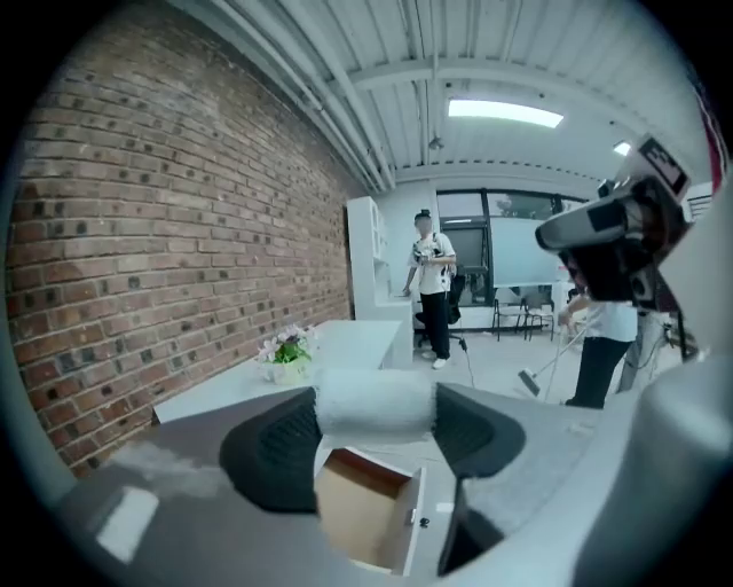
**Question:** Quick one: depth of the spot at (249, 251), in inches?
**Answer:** About 28.5 in.

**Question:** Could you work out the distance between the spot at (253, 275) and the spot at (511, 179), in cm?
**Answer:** About 370.2 cm.

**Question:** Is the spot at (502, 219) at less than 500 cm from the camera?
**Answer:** Yes.

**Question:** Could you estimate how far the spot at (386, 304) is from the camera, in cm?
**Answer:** About 177.7 cm.

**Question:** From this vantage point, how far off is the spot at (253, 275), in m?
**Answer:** About 0.752 m.

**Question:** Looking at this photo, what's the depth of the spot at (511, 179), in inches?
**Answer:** About 81.4 in.

